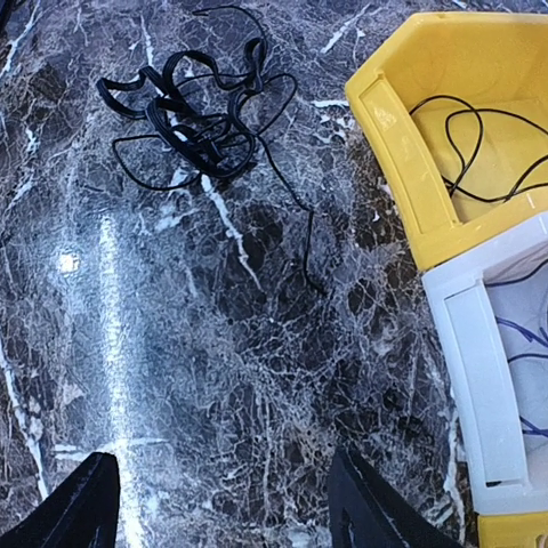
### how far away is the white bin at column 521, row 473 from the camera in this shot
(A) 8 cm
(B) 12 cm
B

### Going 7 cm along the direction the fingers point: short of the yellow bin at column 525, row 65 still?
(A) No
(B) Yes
B

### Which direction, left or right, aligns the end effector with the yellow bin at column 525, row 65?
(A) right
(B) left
A

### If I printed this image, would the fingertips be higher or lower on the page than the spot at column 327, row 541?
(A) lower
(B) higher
B

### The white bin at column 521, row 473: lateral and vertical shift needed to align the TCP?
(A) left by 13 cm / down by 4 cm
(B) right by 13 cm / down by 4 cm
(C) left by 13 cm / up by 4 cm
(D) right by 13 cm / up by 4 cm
B

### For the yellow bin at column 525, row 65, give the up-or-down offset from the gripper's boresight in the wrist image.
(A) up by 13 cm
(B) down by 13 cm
A

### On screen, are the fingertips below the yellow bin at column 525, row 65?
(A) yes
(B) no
A

